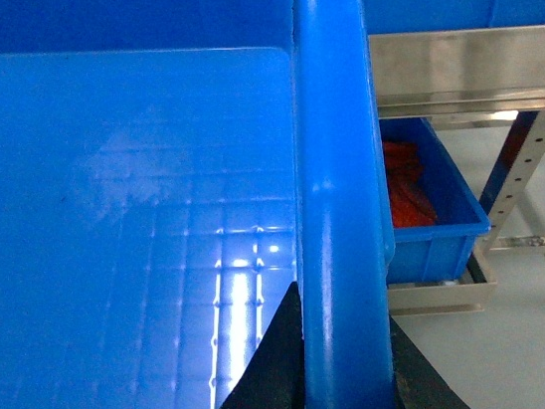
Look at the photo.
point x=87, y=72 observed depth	29.7 centimetres
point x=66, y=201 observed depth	26.3 centimetres
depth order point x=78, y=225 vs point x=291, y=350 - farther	Point x=78, y=225
